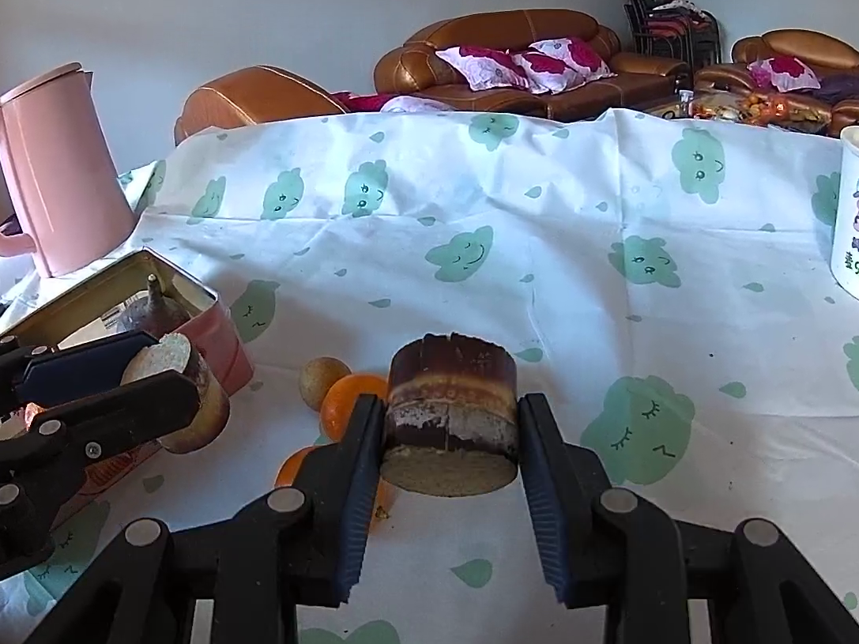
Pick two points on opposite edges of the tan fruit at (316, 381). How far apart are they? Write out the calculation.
Real span ≈ 2.4 cm
Endpoints: (302, 398), (336, 358)
Span in the image = sqrt((336 - 302)^2 + (398 - 358)^2) = 52 px
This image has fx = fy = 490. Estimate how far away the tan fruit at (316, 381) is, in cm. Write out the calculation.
Depth = focal length * real span / span in the image = 490 * 2.4 / 52 = 22.6 cm
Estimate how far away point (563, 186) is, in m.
0.37
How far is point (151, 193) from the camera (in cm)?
50.4
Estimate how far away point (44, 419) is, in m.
0.09
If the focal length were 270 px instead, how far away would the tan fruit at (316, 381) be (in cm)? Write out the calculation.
Depth = focal length * real span / span in the image = 270 * 2.4 / 52 = 12.5 cm
